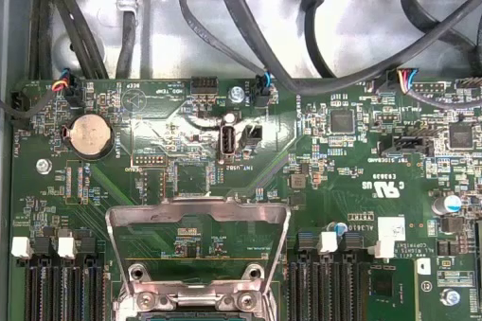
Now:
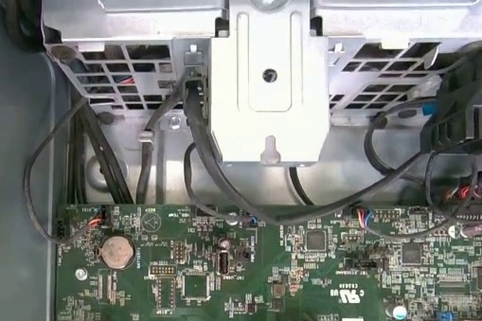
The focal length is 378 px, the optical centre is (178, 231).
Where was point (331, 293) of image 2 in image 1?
[364, 185]
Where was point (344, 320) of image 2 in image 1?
[380, 220]
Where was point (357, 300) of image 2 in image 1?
[396, 194]
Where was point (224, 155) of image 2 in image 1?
out of view
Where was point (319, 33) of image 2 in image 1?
out of view
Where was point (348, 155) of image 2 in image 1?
[374, 26]
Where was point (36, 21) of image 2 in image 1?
out of view
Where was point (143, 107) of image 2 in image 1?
out of view
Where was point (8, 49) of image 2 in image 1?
out of view
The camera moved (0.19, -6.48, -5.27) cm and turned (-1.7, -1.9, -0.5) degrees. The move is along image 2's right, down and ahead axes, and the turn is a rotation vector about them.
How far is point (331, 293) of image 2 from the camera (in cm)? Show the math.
Same point in image 1: (364, 185)
Lens distortion: small
With the camera's turn undone = (364, 185) rotated by (1.7, 1.9, 0.5) degrees = (381, 174)
Parallax in y = 174 - 293 = -119 px
Pixels from centre = 174 - 231 = -57 px
Depth = (focal length × move down - pixels from centre × move ahead) / parallax = (378 × (-6.48) - (-57) × (-5.27)) / (-119) = (-2449.44 - 300.39) / (-119) = -2749.83 / (-119) = 23.1 cm
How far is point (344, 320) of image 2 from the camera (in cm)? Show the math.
Same point in image 1: (380, 220)
Lens distortion: small
With the camera's turn undone = (380, 220) rotated by (1.7, 1.9, 0.5) degrees = (397, 210)
Parallax in y = 210 - 320 = -110 px
Pixels from centre = 210 - 231 = -21 px
Depth = (focal length × move down - pixels from centre × move ahead) / parallax = (378 × (-6.48) - (-21) × (-5.27)) / (-110) = (-2449.44 - 110.67) / (-110) = -2560.11 / (-110) = 23.3 cm
